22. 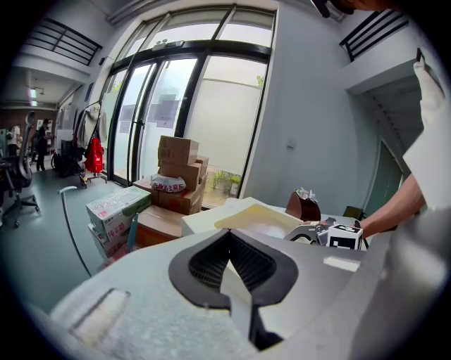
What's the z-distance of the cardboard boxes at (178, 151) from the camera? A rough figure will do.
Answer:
25 inches
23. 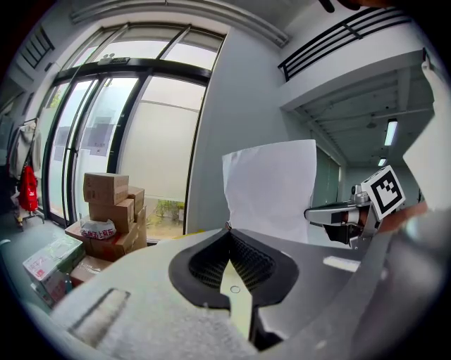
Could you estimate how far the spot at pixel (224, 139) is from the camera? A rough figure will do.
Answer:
44 inches
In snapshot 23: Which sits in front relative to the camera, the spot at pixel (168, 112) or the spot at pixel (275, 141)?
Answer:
the spot at pixel (168, 112)
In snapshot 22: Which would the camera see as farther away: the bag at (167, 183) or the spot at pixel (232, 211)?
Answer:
the bag at (167, 183)
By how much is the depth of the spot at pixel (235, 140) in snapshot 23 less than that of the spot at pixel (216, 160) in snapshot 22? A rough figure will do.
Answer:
7 inches
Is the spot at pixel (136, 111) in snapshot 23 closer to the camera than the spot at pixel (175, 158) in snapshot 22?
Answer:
no
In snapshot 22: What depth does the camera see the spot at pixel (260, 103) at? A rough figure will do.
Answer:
45 inches
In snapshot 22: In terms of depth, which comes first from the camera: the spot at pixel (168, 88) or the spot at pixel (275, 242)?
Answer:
the spot at pixel (275, 242)
